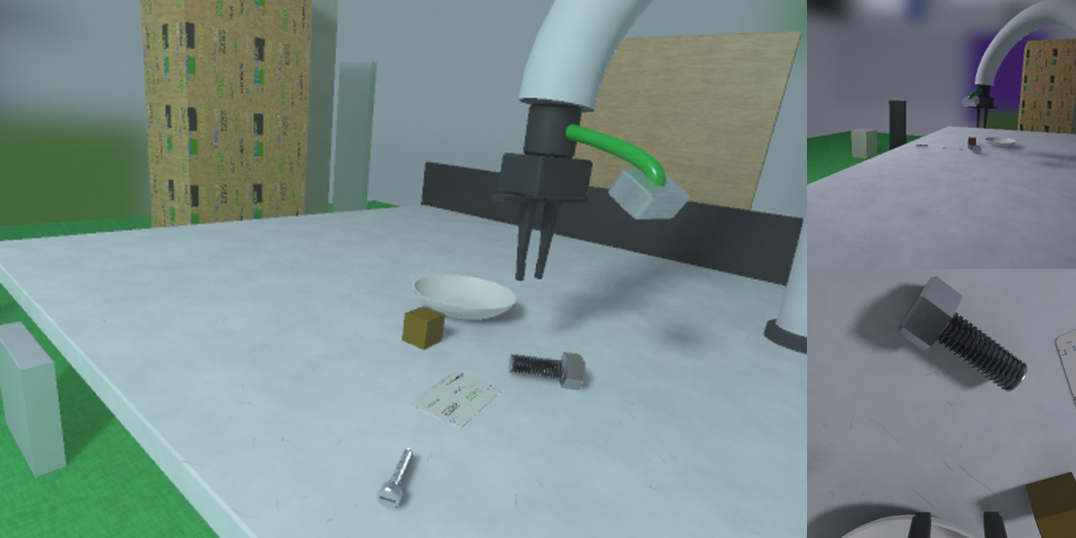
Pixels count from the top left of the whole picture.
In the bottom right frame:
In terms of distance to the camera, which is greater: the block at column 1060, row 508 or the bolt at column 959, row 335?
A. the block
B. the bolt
A
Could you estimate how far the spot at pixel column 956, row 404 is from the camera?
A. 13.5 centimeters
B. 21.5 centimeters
B
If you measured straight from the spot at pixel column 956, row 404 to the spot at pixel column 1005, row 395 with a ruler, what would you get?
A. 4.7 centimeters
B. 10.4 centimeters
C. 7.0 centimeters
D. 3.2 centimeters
D
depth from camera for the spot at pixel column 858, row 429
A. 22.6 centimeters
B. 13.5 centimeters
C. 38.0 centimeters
A
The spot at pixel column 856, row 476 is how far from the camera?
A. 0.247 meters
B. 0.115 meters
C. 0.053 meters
A
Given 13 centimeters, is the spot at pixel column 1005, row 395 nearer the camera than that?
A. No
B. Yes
A
